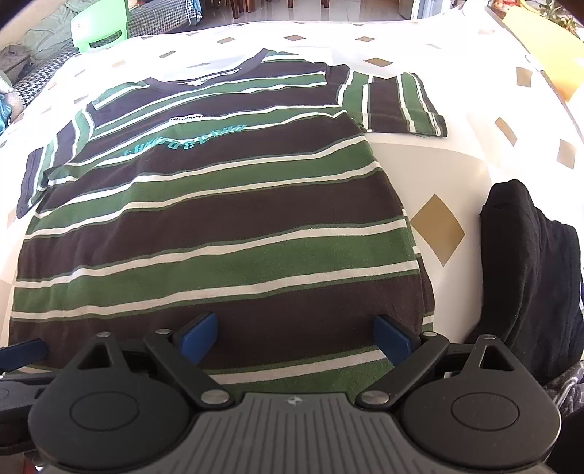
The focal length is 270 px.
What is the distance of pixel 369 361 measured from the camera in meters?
0.145

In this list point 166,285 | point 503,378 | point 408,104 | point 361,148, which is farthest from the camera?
point 408,104

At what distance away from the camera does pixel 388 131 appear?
0.767ft

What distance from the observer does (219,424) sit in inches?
1.85

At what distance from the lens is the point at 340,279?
0.525 ft

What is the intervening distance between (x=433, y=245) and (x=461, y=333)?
0.070 metres

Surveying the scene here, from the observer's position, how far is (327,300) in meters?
0.155

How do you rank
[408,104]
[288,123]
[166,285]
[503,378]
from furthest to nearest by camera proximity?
[408,104] > [288,123] > [166,285] > [503,378]

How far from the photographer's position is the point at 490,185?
0.696 ft

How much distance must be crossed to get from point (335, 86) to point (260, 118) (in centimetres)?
10.7

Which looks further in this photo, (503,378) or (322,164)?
(322,164)

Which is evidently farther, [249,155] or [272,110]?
[272,110]

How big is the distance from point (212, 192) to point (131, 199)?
74 mm

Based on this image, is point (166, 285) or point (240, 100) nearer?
point (166, 285)

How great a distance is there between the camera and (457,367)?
0.076 m

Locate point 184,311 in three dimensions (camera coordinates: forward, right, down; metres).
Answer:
(0.156, -0.068, 0.036)

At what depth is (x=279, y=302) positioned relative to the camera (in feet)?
0.512

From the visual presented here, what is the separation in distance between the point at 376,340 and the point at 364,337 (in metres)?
0.011

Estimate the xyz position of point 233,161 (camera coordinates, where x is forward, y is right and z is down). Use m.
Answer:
(0.215, -0.051, -0.077)

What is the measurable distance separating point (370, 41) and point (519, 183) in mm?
511

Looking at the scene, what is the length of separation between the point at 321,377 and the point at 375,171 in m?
0.149

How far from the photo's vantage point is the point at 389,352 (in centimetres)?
11.0

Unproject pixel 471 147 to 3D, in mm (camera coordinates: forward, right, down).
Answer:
(229, 189, -112)
